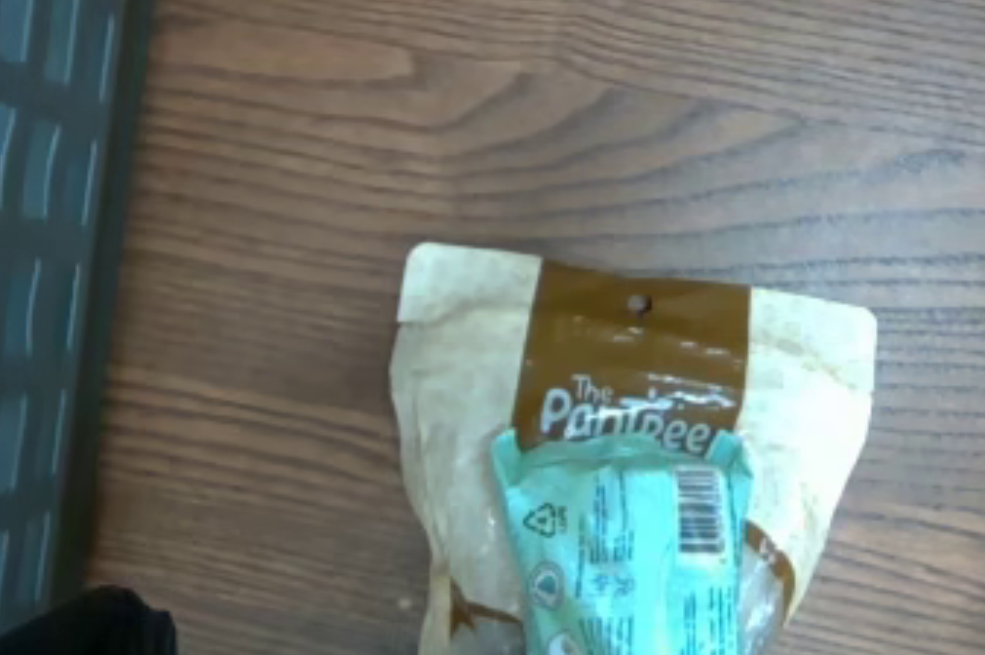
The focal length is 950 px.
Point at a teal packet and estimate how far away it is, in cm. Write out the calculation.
Location: (624, 507)
Endpoints: (523, 635), (739, 630)
Apparent size = sqrt((739 - 523)^2 + (635 - 630)^2) = 216 px
Actual size ≈ 6.1 cm
Depth = focal length * actual size / apparent size = 950 * 6.1 / 216 = 26.8 cm
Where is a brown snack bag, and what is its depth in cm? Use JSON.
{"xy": [559, 352], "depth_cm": 29.2}
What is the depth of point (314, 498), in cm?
31.6
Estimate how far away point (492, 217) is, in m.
0.317
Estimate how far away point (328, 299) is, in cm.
31.7
